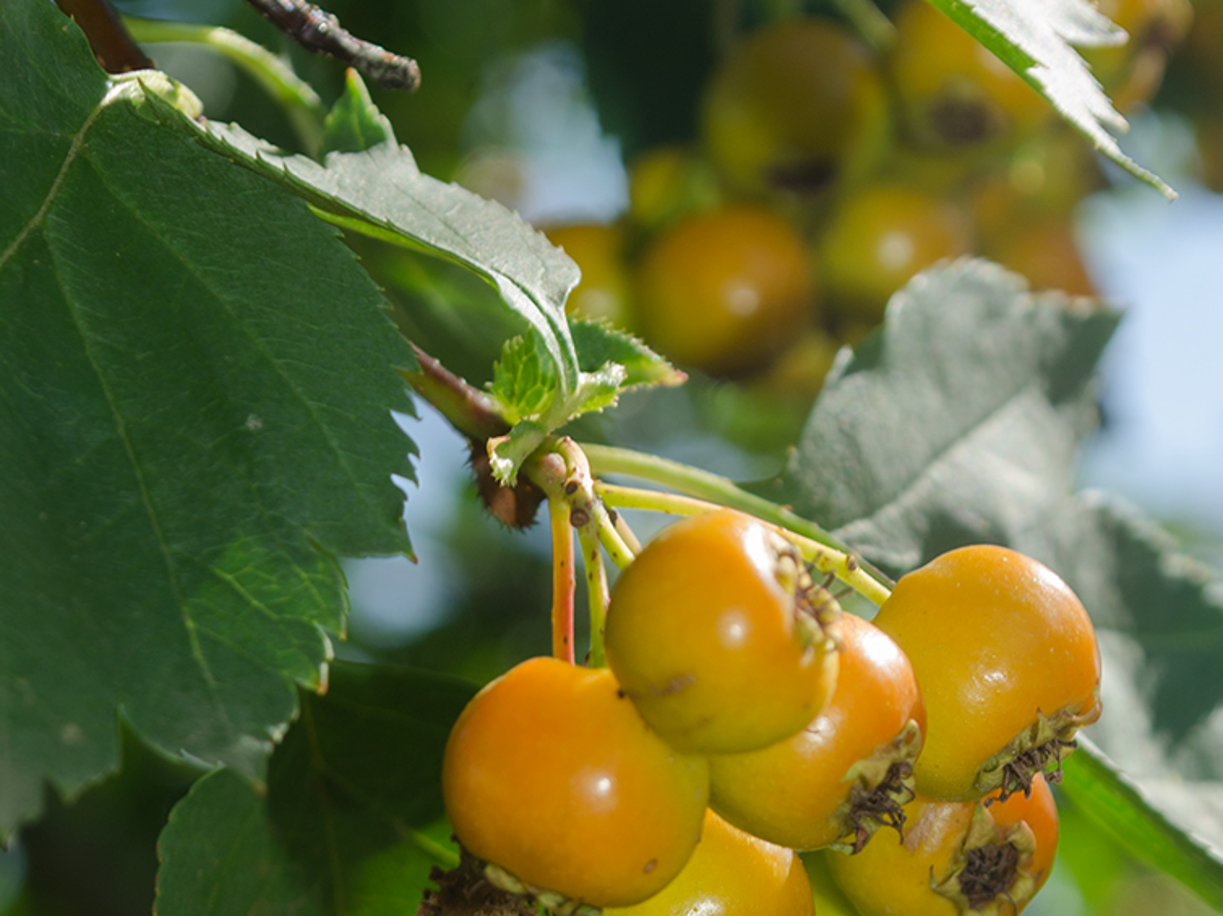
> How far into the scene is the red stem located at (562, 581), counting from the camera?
13.0 centimeters
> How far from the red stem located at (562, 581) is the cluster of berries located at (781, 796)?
1.8 centimeters
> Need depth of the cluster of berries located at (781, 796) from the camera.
12.0 centimeters
